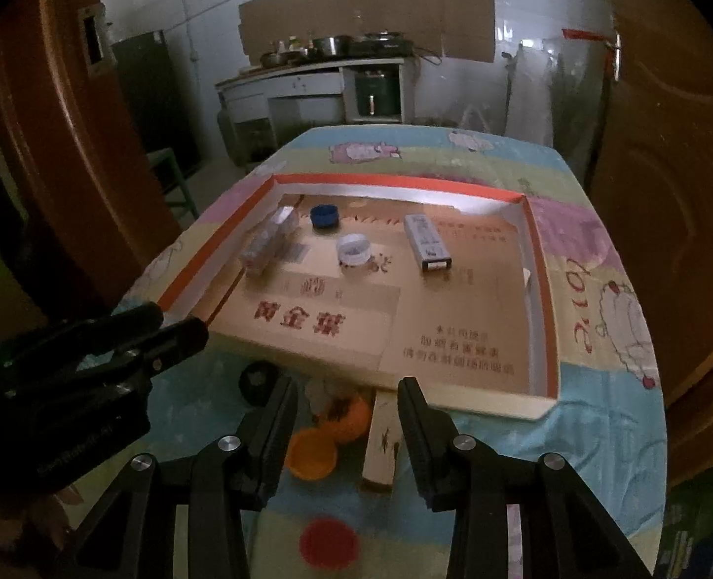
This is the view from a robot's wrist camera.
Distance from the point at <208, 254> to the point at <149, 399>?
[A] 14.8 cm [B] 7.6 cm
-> [A]
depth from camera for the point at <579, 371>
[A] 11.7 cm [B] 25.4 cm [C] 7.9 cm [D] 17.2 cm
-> [D]
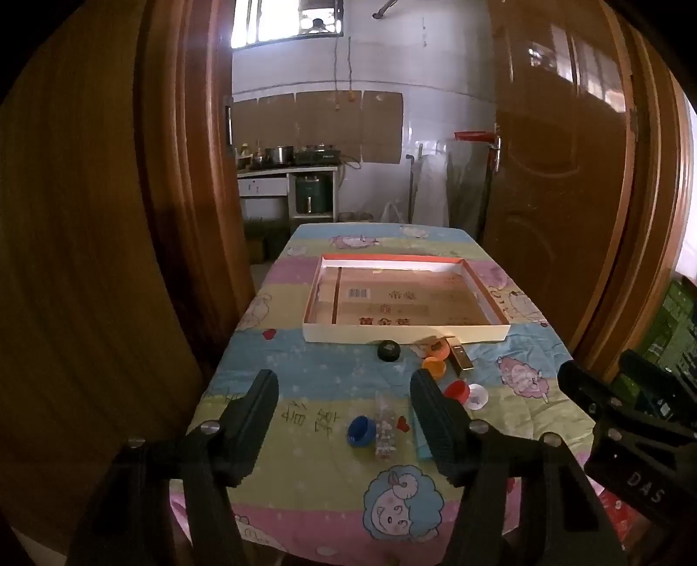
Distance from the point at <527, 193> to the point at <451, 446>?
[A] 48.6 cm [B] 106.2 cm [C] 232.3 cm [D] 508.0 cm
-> [B]
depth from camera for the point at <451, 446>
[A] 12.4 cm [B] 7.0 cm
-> [B]
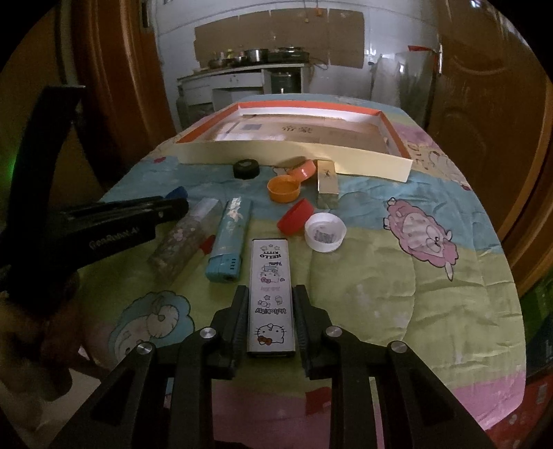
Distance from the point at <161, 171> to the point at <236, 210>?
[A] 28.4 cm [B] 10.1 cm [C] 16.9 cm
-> [C]
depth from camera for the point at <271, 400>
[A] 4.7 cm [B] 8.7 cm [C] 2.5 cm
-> [B]
